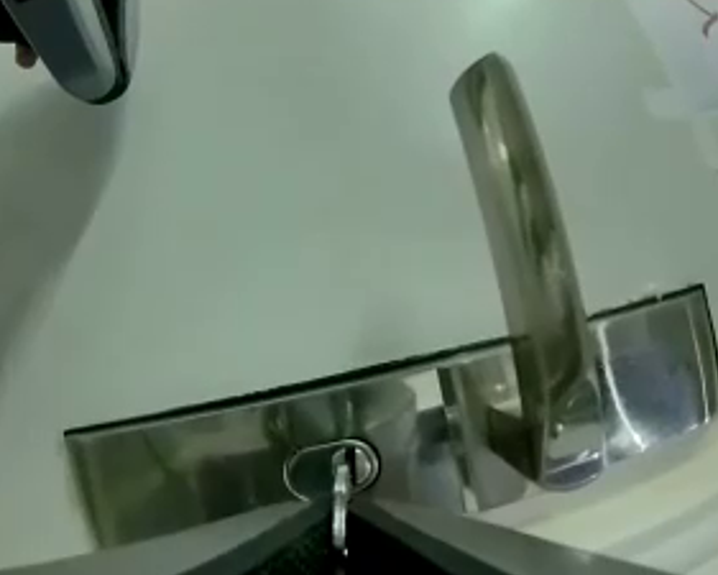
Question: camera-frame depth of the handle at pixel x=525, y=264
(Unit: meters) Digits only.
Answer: 0.102

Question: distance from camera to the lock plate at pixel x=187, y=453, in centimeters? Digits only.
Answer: 14.6

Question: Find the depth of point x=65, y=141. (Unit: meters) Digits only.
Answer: 0.180

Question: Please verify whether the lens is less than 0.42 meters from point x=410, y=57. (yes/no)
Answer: yes

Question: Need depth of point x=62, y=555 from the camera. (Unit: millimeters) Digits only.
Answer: 141

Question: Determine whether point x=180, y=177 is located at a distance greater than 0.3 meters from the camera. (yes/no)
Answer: no

